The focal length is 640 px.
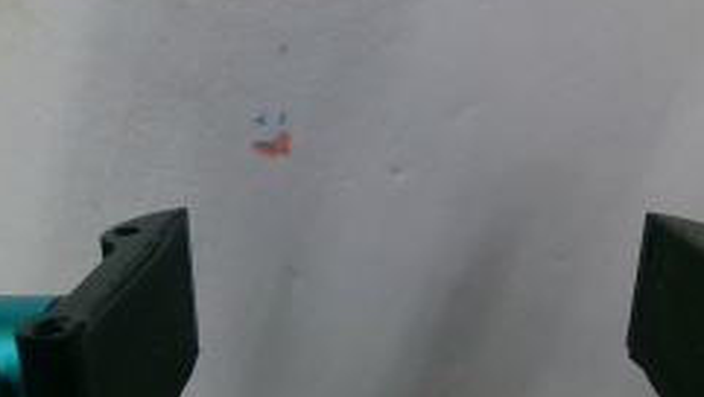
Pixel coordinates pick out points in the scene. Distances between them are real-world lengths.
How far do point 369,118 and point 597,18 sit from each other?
0.173 ft

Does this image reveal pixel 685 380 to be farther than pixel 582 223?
No

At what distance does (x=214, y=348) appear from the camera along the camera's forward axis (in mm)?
161

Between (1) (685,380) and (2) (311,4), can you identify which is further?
(2) (311,4)

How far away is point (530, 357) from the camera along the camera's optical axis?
6.01 inches

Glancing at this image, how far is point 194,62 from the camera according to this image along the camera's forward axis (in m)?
0.146

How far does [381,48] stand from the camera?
141 millimetres

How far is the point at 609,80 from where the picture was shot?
5.40 inches

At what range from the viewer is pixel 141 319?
0.268 ft

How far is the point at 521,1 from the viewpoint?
136mm

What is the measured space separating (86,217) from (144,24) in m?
0.050

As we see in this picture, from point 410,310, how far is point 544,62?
6.5 cm

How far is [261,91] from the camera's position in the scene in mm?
146

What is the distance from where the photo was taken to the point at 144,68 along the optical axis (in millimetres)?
147

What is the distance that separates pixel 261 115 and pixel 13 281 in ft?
0.264

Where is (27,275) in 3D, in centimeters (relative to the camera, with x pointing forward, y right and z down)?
(16.3, -8.4, 2.0)

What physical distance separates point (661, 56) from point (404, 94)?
0.180 ft

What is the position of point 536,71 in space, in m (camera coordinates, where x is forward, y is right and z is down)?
(0.139, 0.040, -0.027)

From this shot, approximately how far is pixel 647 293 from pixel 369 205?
66 mm

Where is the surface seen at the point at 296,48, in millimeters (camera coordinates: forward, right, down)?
(143, -12, -33)
